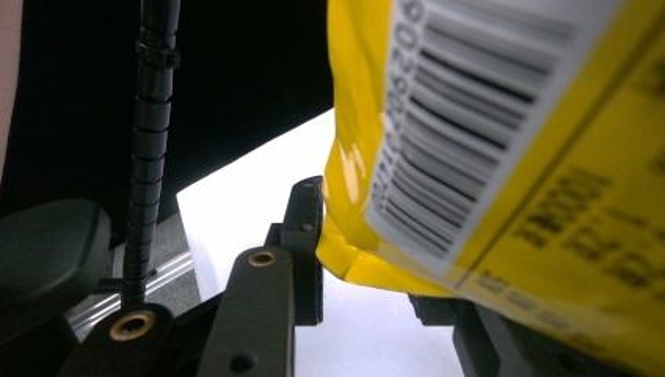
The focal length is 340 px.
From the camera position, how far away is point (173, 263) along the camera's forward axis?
120.8 centimetres

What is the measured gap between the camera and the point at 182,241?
127.1 cm

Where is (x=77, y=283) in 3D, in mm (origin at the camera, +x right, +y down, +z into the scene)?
(-136, 51, 181)

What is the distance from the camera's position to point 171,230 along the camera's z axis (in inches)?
52.19

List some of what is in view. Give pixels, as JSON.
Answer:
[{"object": "barcoded pouch", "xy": [486, 157]}]

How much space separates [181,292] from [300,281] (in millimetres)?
1178

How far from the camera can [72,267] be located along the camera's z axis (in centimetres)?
18.2

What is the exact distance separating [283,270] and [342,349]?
0.140 m

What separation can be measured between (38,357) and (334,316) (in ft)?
0.605

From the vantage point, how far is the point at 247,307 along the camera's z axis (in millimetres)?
62

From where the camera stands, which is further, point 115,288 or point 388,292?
point 115,288

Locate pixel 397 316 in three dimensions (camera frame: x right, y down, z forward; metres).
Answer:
(0.037, 0.073, 0.193)

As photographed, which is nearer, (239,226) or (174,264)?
(239,226)

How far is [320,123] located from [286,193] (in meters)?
0.092

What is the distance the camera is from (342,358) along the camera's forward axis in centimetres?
18.6

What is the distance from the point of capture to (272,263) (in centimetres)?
7.4

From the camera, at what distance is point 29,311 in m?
0.171

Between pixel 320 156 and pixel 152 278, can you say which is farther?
pixel 152 278
